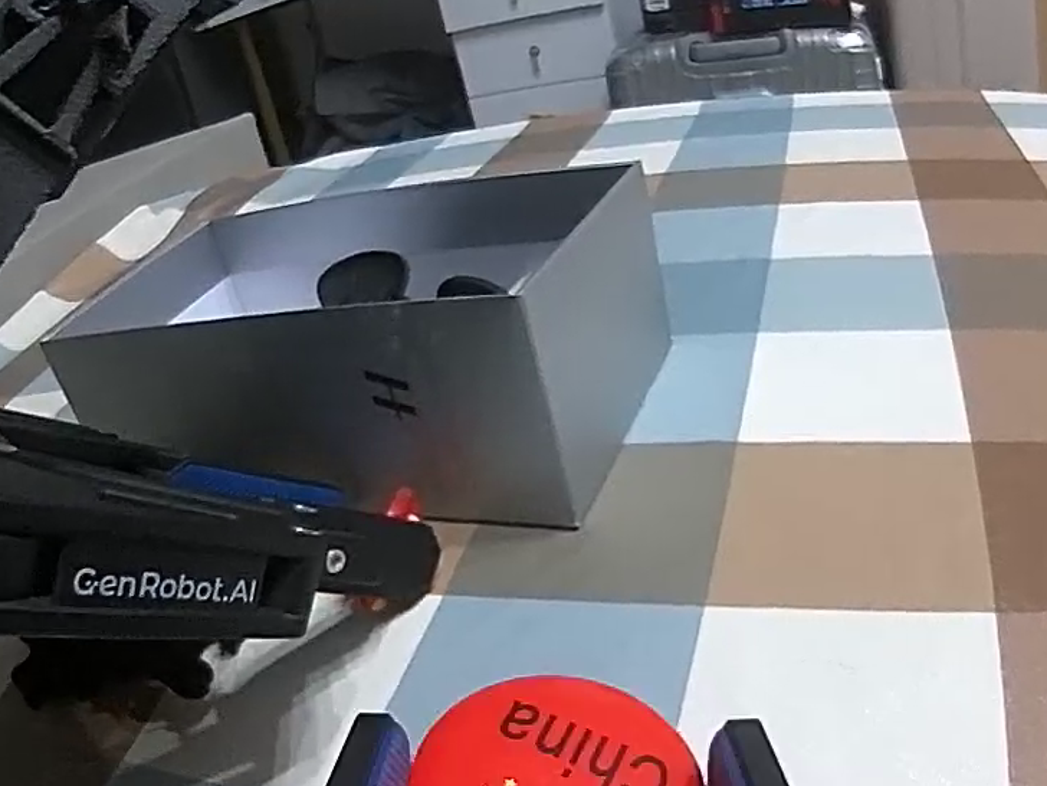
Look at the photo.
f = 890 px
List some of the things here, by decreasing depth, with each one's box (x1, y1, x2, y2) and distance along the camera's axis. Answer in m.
silver suitcase: [607, 26, 882, 108]; 1.349 m
black round object: [316, 249, 408, 308]; 0.264 m
gray box: [45, 166, 669, 527]; 0.193 m

